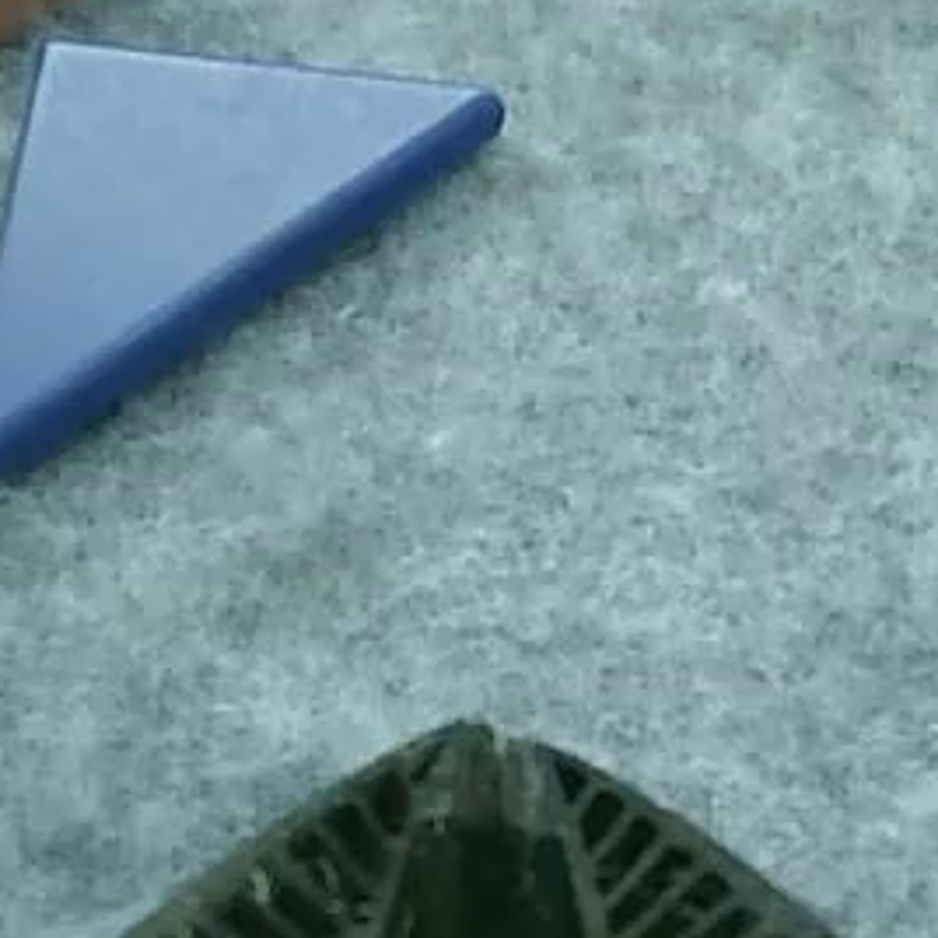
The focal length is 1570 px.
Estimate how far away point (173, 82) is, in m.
0.161
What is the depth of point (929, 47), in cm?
17.7
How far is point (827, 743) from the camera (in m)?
0.152
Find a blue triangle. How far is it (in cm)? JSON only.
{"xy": [180, 183], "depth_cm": 15.7}
